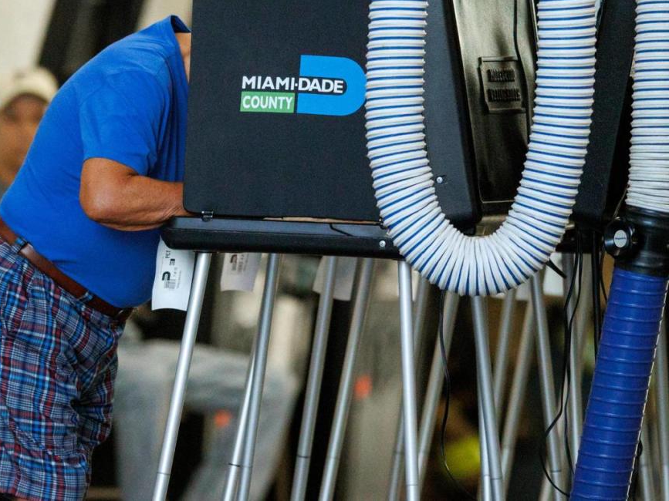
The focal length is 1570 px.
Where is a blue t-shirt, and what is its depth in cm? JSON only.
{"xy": [113, 130], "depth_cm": 374.8}
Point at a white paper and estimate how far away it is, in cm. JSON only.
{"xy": [173, 278], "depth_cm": 357.9}
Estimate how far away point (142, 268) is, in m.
4.04
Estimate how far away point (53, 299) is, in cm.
405.5
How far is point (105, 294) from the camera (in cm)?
406.9
